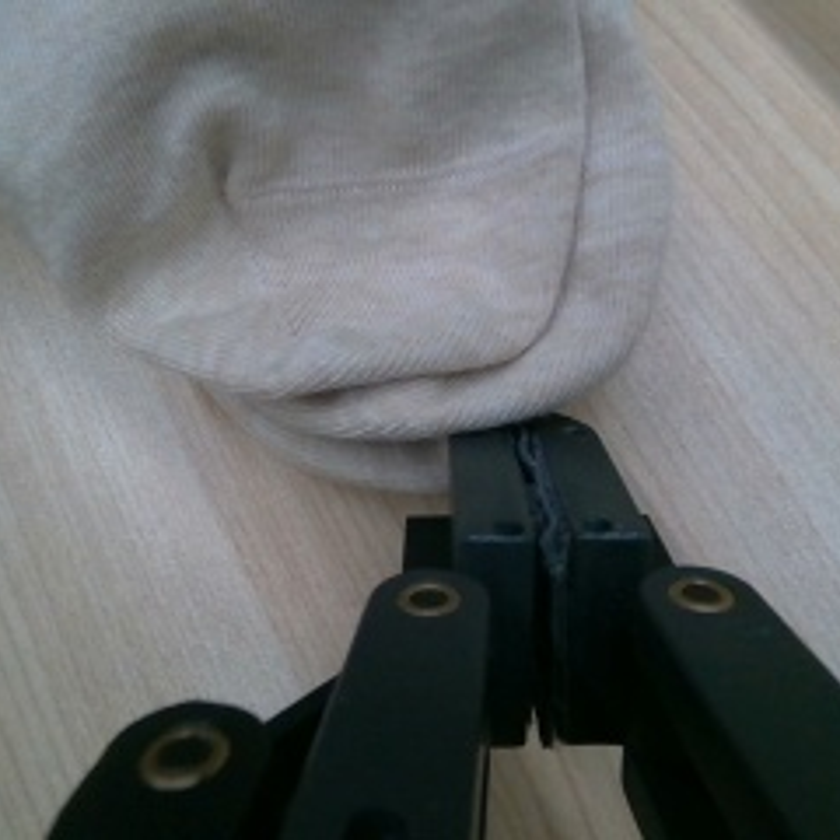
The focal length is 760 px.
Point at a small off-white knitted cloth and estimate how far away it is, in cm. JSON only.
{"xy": [330, 190], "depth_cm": 9.1}
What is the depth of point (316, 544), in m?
0.112
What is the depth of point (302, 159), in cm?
9.1
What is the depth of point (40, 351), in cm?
12.3
